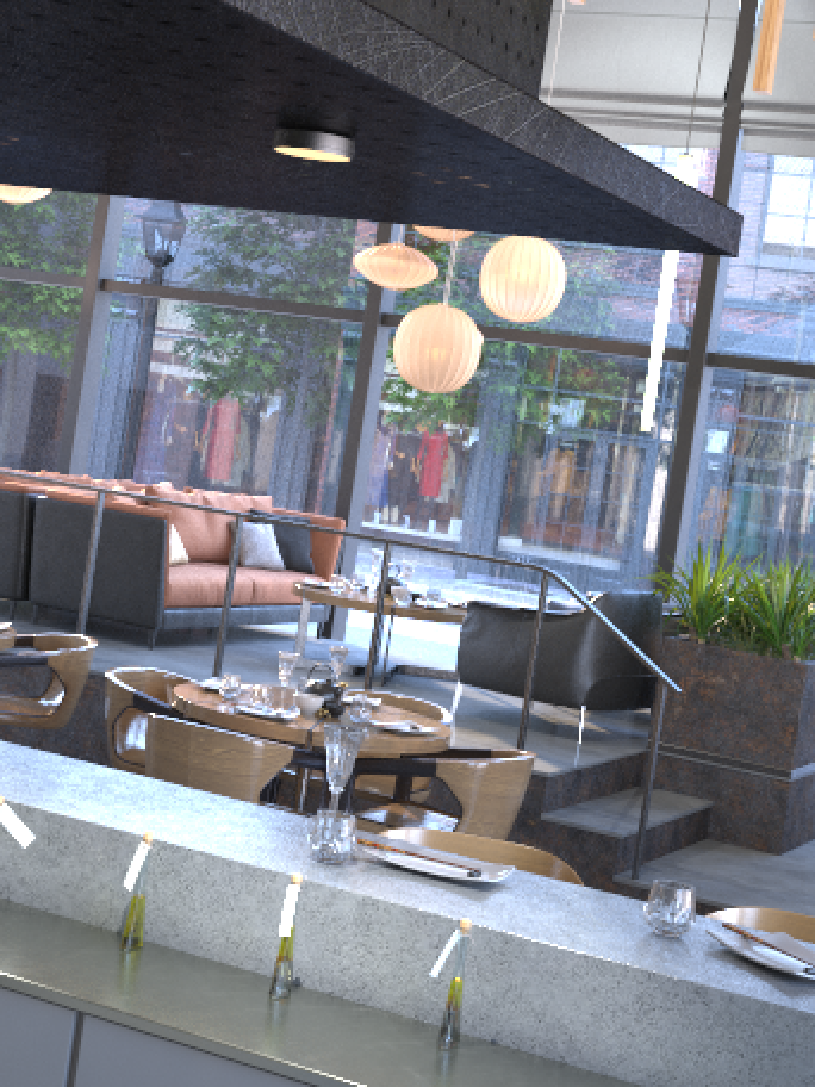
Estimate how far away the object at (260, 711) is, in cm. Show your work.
Edge pixels: (219, 711), (300, 710)
True span ≈ 30.5 cm
Span in the image = √((300 - 219)² + (711 - 710)²) = 81 px
Focal length ≈ 2110 px
Distance from the camera = focal length × true span / span in the image = 2110 × 30.5 / 81 = 794.5 cm
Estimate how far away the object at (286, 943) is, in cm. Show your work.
Edge pixels: (300, 875), (282, 999)
True span ≈ 20.9 cm
Span in the image = √((300 - 282)² + (999 - 875)²) = 125 px
Distance from the camera = focal length × true span / span in the image = 2110 × 20.9 / 125 = 352.8 cm
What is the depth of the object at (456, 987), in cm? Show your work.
Edge pixels: (460, 920), (447, 1049)
True span ≈ 20.9 cm
Span in the image = √((460 - 447)² + (1049 - 920)²) = 130 px
Distance from the camera = focal length × true span / span in the image = 2110 × 20.9 / 130 = 339.2 cm
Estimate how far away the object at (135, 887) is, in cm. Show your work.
Edge pixels: (143, 834), (133, 950)
True span ≈ 20.3 cm
Span in the image = √((143 - 133)² + (950 - 834)²) = 116 px
Distance from the camera = focal length × true span / span in the image = 2110 × 20.3 / 116 = 369.2 cm
